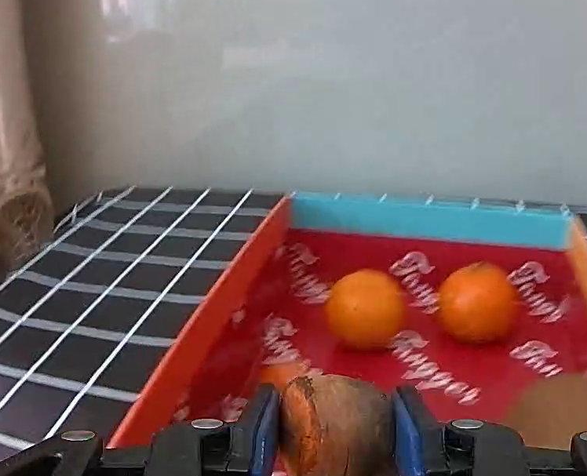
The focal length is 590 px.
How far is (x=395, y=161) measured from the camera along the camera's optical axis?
0.531 metres

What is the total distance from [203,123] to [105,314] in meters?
0.271

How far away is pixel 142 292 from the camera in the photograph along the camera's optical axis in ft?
1.192

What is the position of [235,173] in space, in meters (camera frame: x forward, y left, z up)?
(0.573, 0.058, 0.063)

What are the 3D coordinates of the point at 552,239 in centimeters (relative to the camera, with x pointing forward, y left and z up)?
(30.9, -14.6, 0.0)

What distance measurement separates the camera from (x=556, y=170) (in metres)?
0.496

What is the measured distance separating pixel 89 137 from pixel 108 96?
0.051 meters

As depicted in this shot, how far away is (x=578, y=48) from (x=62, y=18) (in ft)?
1.649

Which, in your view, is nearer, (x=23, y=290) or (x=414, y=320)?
(x=414, y=320)

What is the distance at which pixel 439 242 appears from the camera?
330mm

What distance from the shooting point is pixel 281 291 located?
33.1 cm

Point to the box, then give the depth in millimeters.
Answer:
[200, 335], 225 millimeters

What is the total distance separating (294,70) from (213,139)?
0.347 ft

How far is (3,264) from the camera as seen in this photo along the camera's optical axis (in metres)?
0.574

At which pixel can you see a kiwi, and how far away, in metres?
(563,407), 0.179 metres

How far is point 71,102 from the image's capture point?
584 mm

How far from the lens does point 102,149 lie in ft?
1.956

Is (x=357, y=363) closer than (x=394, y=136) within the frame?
Yes
